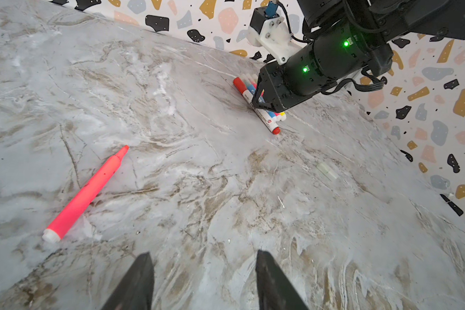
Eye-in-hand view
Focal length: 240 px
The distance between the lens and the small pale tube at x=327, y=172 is four hundred forty millimetres.
